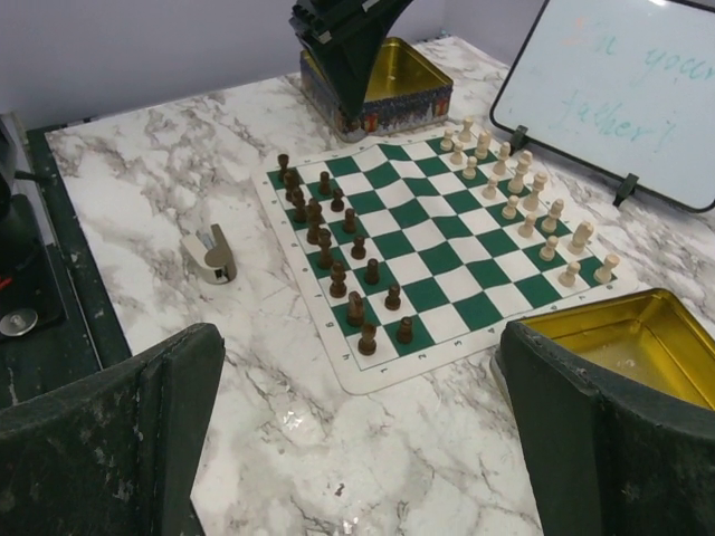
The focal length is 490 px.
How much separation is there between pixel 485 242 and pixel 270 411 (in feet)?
0.949

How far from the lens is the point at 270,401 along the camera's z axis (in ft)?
1.309

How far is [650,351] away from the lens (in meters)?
0.439

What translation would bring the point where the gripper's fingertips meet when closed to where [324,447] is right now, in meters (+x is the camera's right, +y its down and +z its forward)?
(-0.026, 0.119, 0.225)

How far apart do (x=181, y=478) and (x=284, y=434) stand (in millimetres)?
273

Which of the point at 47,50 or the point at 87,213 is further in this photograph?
the point at 47,50

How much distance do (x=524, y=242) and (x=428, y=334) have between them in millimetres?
173

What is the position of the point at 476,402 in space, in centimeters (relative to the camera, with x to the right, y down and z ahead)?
(10.0, 11.3, 40.3)

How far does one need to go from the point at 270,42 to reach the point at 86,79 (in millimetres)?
276

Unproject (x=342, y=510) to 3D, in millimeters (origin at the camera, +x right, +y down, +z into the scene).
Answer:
(-11, 174, 344)

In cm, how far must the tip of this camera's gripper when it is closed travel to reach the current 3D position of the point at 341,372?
27.8

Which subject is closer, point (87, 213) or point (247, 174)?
point (87, 213)

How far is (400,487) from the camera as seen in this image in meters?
0.356

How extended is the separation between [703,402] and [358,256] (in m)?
0.341

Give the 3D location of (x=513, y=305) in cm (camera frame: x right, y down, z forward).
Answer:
(15.4, 3.7, 47.1)

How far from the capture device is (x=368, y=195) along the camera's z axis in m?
0.576

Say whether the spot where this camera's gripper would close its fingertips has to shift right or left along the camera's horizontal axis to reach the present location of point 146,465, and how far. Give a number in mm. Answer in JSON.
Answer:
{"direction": "left", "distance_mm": 45}

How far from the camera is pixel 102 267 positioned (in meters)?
0.490

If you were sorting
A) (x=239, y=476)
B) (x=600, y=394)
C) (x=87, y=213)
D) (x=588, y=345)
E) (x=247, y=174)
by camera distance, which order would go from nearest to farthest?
(x=600, y=394) < (x=239, y=476) < (x=588, y=345) < (x=87, y=213) < (x=247, y=174)

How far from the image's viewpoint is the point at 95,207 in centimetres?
54.9

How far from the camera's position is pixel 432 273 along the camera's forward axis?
1.634ft

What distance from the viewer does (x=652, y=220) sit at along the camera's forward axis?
570 millimetres

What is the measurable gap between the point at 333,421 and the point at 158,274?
234 mm

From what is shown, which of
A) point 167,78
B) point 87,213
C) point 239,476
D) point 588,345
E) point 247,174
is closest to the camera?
point 239,476

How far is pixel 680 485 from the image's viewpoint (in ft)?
0.194

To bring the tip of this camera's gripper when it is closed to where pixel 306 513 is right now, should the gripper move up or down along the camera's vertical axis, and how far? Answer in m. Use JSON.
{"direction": "down", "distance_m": 0.154}

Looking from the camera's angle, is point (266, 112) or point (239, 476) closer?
point (239, 476)
